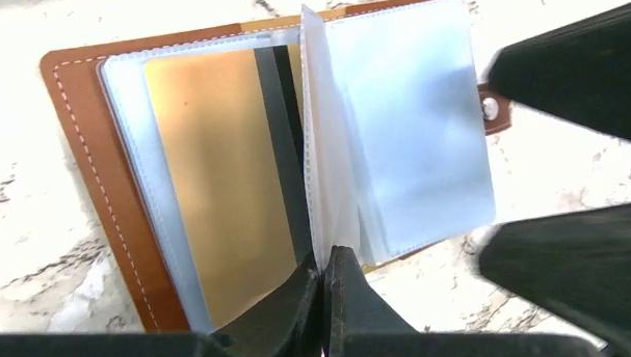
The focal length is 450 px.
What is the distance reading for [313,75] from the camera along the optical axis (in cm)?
14.3

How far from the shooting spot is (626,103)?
0.137 m

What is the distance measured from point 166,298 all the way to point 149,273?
1.0cm

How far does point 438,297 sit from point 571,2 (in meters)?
0.200

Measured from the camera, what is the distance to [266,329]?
0.079m

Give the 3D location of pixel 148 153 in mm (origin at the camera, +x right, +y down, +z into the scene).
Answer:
(-49, -7, 137)

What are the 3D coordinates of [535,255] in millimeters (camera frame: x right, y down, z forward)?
(40, 14, 77)

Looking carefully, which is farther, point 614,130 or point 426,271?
point 426,271

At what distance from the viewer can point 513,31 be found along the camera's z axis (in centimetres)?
23.8

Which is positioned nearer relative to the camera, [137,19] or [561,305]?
[561,305]

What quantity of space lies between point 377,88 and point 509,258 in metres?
0.097

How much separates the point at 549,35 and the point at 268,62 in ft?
0.288

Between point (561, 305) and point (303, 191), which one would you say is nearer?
point (561, 305)

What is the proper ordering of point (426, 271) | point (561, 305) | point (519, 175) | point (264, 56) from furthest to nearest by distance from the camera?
point (519, 175) → point (426, 271) → point (264, 56) → point (561, 305)

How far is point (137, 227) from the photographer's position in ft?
0.456

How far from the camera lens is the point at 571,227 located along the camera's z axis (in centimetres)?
7.4

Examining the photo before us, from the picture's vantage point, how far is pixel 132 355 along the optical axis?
0.108ft

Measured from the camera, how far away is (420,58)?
16.5 cm

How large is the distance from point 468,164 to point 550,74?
0.157 feet

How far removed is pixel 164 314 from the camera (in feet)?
0.474

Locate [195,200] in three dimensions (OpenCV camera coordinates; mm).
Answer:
(-37, 7, 143)

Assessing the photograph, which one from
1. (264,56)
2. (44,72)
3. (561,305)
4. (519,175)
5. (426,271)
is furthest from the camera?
(519,175)
